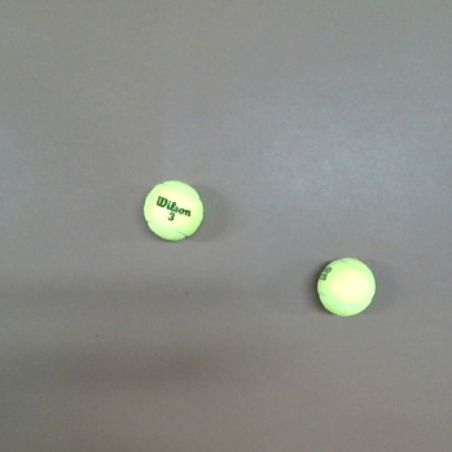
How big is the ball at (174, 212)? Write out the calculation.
Physical size: about 6.7 cm
Opposite edges: (160, 184), (187, 238)
Apparent size = sqrt((187 - 160)^2 + (238 - 184)^2) = 60 px
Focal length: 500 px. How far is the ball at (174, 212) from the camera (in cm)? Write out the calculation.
Depth = focal length * physical size / apparent size = 500 * 6.7 / 60 = 55.8 cm
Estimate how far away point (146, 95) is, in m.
0.599
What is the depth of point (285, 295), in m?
0.639
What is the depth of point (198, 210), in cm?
57.8
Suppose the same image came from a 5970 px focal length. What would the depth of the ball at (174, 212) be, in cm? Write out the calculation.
Depth = focal length * physical size / apparent size = 5970 * 6.7 / 60 = 666.6 cm
